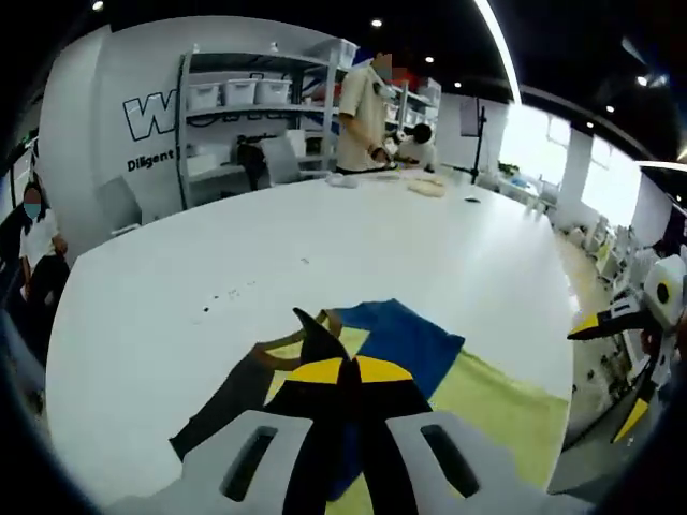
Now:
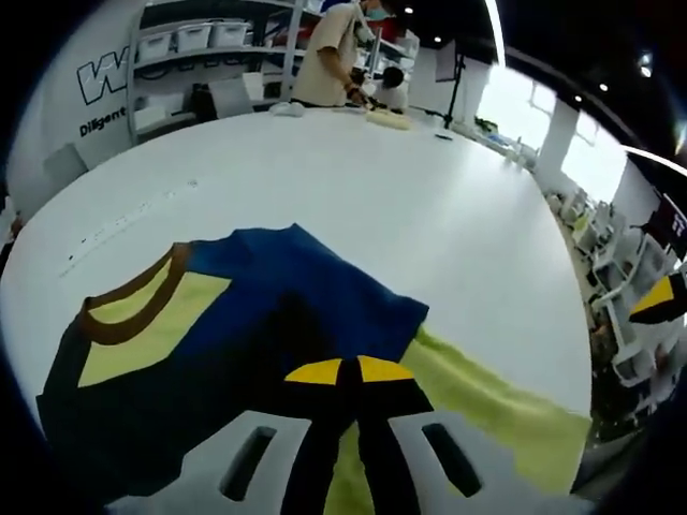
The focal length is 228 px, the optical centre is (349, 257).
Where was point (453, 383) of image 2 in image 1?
[476, 374]
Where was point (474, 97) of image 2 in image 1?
[496, 140]
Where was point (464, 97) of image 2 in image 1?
[486, 143]
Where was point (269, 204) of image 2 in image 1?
[371, 283]
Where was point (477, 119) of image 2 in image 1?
[500, 164]
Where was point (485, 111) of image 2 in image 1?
[507, 154]
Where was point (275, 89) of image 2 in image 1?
[315, 144]
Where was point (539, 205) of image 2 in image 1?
[549, 257]
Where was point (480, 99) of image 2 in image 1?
[501, 142]
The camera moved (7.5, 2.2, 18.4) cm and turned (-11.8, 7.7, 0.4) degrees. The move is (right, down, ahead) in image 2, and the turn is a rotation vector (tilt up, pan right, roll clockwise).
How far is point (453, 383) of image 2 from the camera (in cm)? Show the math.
Match in image 1: (476, 374)
Lens distortion: too large to triangulate
Depth by eye ≈ 12.5 cm
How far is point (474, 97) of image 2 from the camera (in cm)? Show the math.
Match in image 1: (496, 140)
Lens distortion: too large to triangulate
Depth by eye ≈ 359.7 cm
